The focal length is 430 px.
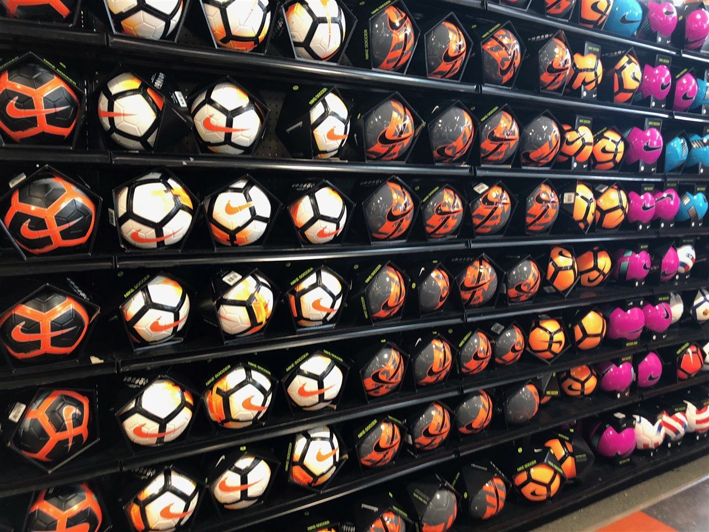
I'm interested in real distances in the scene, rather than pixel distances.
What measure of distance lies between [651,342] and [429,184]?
6.93 ft

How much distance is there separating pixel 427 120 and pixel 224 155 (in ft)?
3.41

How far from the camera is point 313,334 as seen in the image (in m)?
1.97

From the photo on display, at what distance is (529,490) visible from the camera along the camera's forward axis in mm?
2520

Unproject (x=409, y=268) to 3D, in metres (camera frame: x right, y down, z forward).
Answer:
(0.29, 0.01, 2.32)

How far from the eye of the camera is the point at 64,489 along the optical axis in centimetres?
161

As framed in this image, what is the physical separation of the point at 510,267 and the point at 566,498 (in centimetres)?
147

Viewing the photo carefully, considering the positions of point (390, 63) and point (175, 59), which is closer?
point (175, 59)

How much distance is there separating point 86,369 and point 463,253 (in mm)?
1902

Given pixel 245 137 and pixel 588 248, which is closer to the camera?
pixel 245 137

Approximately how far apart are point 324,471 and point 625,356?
7.38 ft

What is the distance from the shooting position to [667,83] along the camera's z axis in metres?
2.81

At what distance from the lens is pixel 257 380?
1.86m

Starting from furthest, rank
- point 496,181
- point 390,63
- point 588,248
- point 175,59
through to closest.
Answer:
point 588,248
point 496,181
point 390,63
point 175,59

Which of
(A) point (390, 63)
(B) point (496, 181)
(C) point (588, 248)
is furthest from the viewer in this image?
(C) point (588, 248)

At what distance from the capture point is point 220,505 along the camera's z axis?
189 cm

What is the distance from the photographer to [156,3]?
143cm

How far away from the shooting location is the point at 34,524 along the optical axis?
1.52 meters

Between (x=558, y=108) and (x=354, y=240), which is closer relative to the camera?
(x=354, y=240)

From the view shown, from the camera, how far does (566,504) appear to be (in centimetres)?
262

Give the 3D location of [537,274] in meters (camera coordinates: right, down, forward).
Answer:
(1.07, 0.05, 2.53)

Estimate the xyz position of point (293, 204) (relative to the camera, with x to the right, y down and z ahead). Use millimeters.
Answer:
(-266, -269, 1892)

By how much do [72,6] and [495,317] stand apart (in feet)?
7.52
